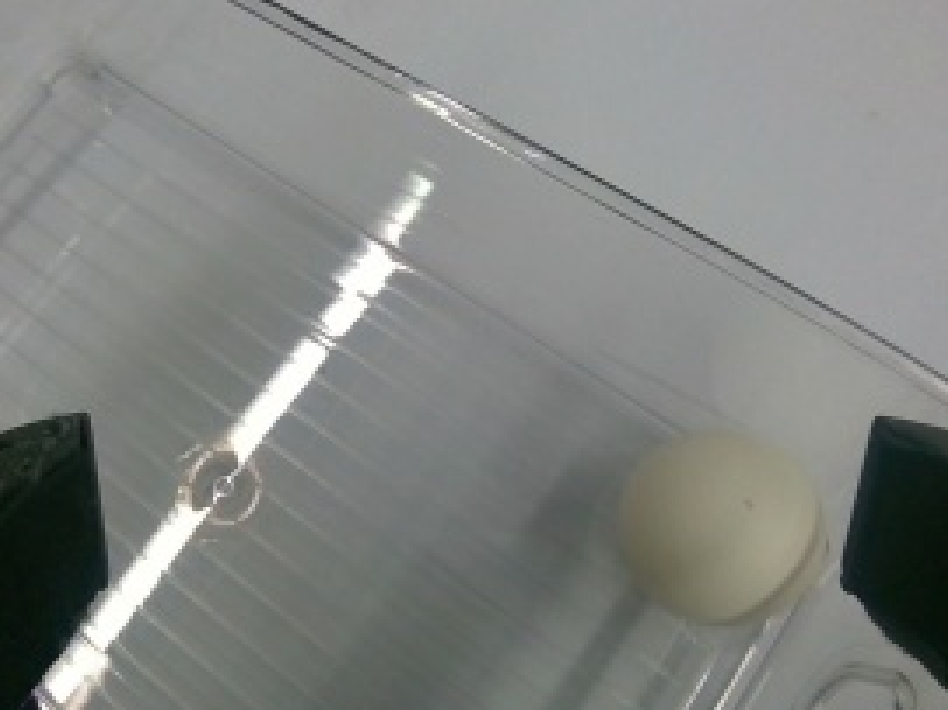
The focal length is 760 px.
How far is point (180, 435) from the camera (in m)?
0.196
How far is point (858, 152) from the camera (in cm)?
19.8
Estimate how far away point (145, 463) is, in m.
0.195
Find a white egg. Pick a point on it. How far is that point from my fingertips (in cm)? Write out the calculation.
Where the fingertips would meet: pixel (474, 435), depth ≈ 11.2 cm
White egg: pixel (722, 526), depth ≈ 15.1 cm
Ahead = object depth - fingertip depth = 15.1 - 11.2 = 3.9 cm
Right of the fingertips ≈ 5.3 cm
Down from the fingertips ≈ 2.1 cm
Distance = √(ahead² + right² + down²) = √(3.9² + 5.3² + 2.1²) = 6.9 cm
